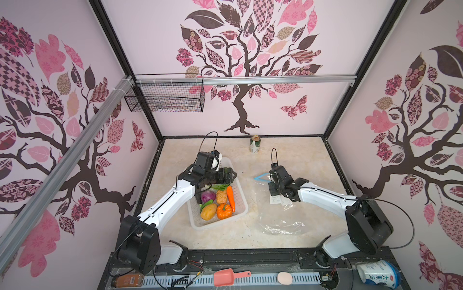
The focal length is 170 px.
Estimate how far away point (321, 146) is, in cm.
118.4
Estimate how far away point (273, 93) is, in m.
1.045
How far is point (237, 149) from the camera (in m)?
1.179
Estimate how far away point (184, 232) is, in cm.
84.6
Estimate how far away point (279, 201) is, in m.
0.849
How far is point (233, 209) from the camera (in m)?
0.888
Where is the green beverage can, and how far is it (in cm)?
(255, 143), 106.7 cm
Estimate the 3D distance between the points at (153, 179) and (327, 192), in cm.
91.4
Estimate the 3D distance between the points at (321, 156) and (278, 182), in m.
0.588
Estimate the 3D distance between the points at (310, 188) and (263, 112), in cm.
67.9
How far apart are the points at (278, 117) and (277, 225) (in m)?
0.684
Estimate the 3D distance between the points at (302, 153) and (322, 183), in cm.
23.2
